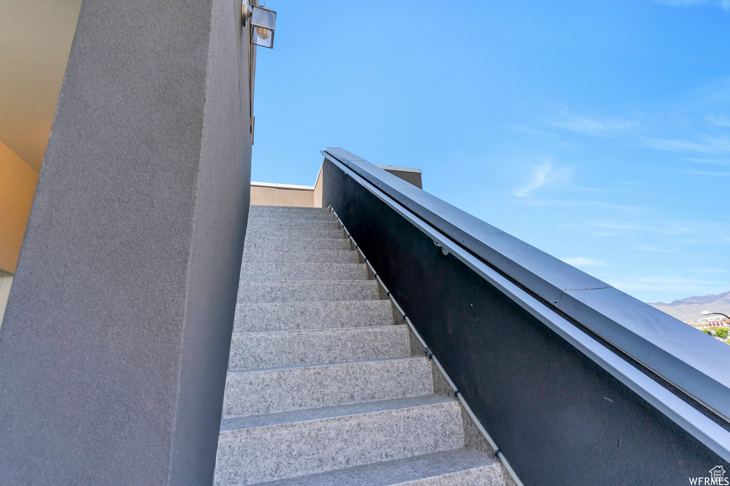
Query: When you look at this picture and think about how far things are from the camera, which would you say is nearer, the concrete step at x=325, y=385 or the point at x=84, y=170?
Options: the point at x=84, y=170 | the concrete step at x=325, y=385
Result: the point at x=84, y=170
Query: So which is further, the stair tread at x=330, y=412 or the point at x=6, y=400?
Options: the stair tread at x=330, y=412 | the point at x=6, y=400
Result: the stair tread at x=330, y=412
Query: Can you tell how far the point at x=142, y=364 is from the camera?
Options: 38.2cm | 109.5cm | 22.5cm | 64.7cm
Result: 109.5cm
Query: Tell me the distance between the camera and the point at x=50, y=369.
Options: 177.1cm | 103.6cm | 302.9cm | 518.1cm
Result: 103.6cm
